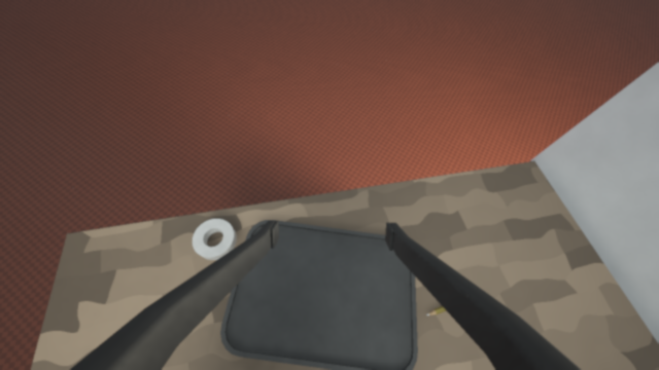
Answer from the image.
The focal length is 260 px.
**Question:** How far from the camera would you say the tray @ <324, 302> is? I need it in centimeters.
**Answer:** 41.2 cm

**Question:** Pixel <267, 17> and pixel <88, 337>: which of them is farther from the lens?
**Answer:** pixel <267, 17>

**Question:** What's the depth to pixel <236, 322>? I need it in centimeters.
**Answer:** 39.2 cm

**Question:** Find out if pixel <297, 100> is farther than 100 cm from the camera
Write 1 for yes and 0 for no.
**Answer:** 1

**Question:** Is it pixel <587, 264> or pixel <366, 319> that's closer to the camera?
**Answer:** pixel <366, 319>

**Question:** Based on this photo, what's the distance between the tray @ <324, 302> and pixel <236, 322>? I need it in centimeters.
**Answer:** 13.4 cm

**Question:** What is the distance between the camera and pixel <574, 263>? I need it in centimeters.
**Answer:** 47.0 cm

